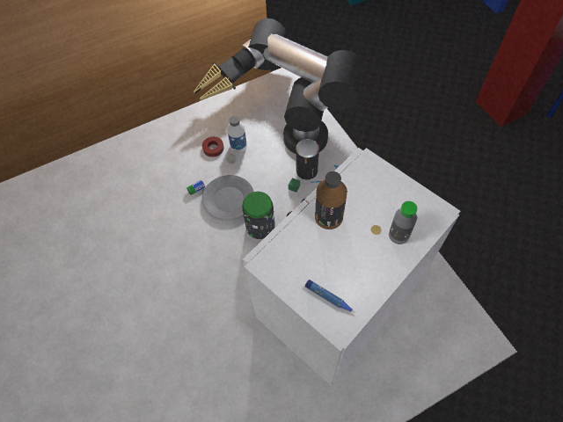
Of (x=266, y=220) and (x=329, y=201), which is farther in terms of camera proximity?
(x=266, y=220)

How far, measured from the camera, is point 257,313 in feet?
4.022

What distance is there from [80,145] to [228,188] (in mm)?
711

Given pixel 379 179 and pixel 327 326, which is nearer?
pixel 327 326

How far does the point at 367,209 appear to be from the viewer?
105.0 cm

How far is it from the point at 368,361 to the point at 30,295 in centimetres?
91.0

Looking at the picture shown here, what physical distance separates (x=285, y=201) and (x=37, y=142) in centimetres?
93.6

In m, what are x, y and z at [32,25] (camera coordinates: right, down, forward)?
(-0.710, -0.527, 1.402)

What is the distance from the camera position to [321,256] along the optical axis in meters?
0.999

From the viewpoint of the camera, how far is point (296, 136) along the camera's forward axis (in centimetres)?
151.3

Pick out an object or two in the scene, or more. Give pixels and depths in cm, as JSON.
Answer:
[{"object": "plate", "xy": [226, 196], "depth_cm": 146.1}, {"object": "bottle", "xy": [330, 201], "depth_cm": 93.7}]

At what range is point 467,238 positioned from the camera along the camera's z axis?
225.5 centimetres

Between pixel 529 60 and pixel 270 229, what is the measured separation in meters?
1.614

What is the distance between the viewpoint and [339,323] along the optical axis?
92.7 cm

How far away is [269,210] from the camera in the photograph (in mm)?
1288

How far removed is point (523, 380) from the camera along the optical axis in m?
1.936

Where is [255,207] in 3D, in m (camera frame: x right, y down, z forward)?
(-0.068, -0.010, 1.289)

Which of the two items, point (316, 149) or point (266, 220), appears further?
point (316, 149)
